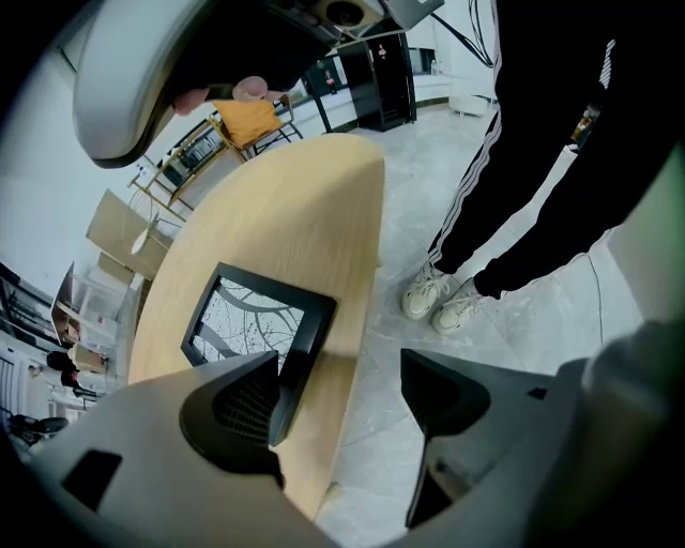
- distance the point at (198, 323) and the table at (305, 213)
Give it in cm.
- 17.0 centimetres
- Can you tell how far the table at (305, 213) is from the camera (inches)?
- 6.9 inches
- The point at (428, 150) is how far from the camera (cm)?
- 84.6 centimetres
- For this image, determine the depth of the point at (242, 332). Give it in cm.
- 13.2 centimetres
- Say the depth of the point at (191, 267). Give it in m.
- 0.211 metres
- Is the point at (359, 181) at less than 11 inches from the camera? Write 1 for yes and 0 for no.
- 1
